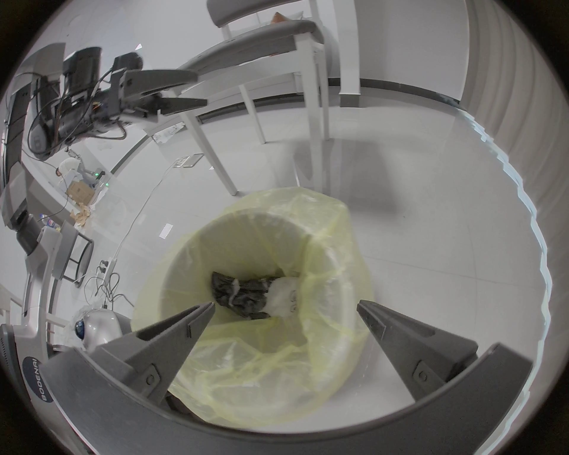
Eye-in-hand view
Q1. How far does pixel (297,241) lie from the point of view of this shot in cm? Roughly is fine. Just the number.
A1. 17

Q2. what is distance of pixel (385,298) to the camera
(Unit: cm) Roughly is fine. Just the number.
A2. 30

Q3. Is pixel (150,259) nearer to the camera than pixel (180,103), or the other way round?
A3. pixel (180,103)

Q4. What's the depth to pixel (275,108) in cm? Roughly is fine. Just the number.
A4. 105

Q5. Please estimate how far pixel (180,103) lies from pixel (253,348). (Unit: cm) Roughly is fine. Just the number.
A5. 38

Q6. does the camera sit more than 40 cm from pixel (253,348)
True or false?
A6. false

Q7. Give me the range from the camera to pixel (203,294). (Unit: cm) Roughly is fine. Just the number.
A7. 21

